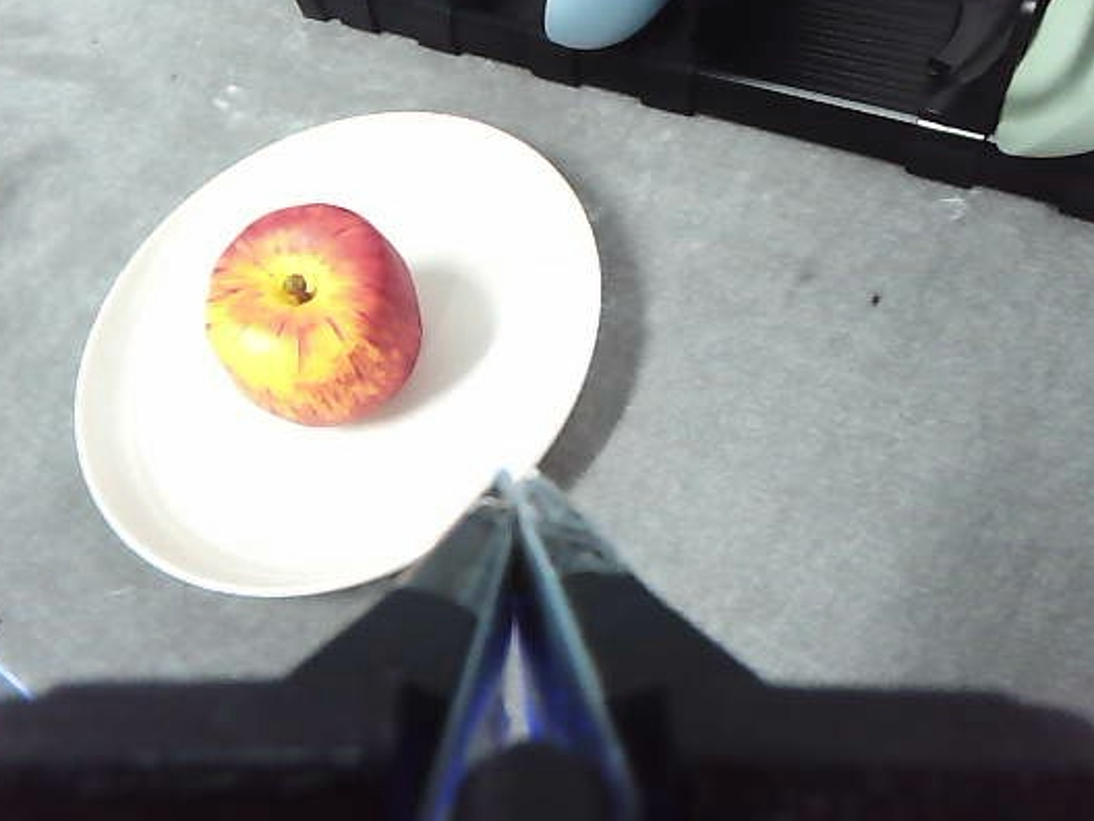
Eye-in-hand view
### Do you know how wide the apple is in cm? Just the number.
7.2

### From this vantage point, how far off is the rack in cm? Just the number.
38.0

